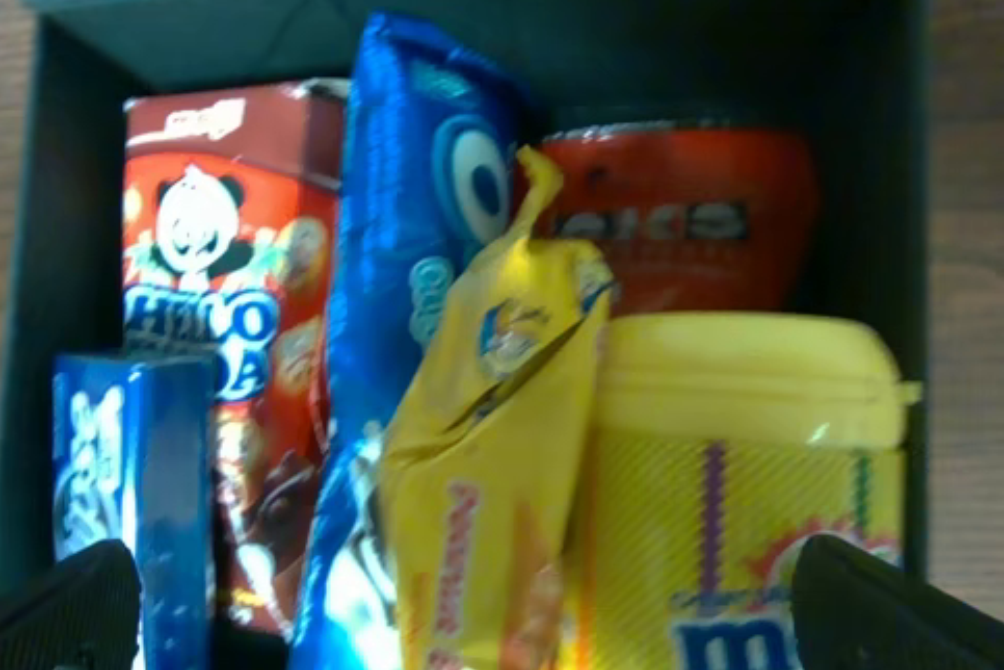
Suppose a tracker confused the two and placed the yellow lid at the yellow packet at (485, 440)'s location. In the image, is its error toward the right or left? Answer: left
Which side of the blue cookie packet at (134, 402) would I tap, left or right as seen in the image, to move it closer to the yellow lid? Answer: left
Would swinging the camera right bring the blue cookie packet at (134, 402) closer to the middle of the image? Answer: no
